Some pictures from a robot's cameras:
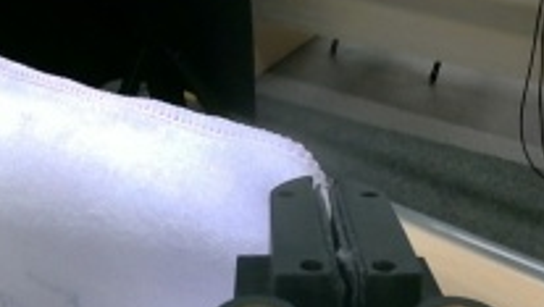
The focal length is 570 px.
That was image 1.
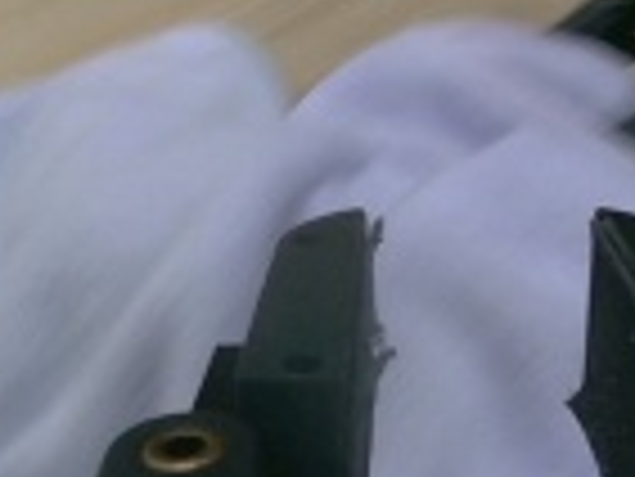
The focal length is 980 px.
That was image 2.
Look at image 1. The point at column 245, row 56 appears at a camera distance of one hundred fifty-five centimetres.
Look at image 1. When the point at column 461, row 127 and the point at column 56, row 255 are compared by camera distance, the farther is the point at column 461, row 127.
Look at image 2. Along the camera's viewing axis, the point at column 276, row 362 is eight centimetres out.
